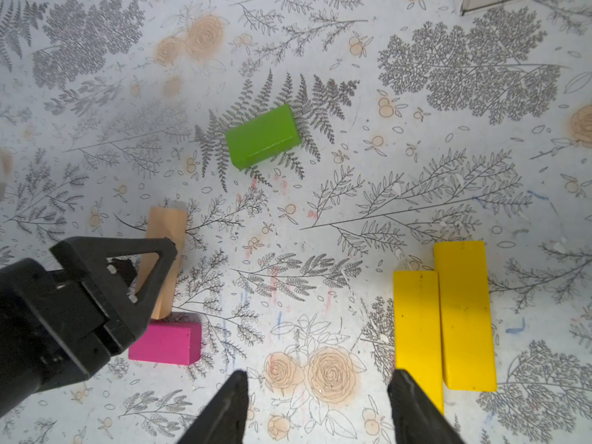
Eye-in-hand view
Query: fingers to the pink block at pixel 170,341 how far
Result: 177mm
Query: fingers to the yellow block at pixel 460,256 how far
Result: 132mm
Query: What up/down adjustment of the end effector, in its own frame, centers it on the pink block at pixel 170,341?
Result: 83mm down
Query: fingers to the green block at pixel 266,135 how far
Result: 184mm
